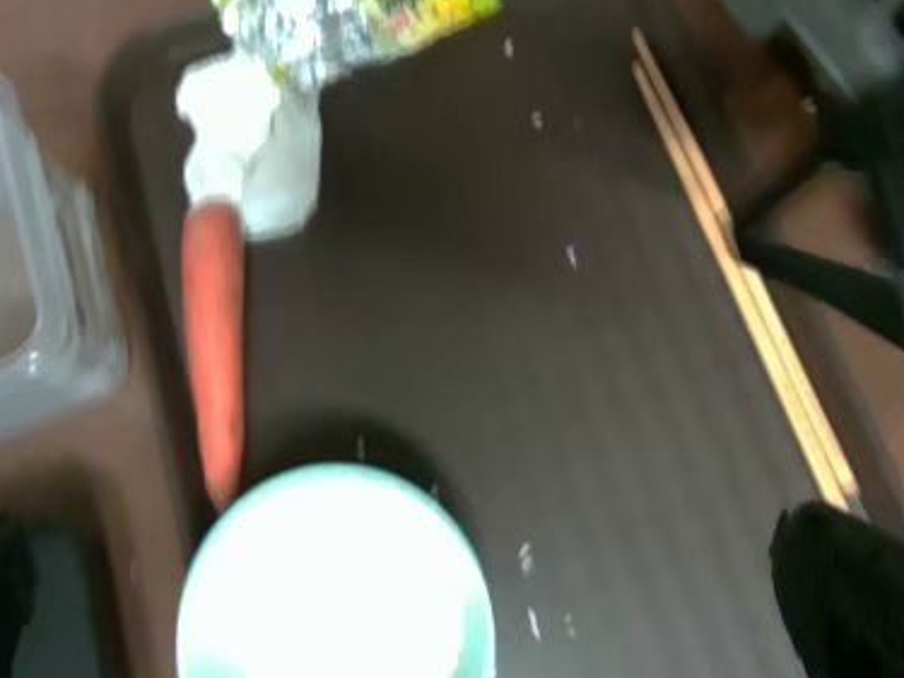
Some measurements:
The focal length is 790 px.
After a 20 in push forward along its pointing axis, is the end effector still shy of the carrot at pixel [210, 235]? no
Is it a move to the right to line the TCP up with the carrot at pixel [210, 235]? no
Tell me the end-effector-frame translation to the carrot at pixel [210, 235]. left 3.5 in, then down 2.9 in, then forward 10.3 in
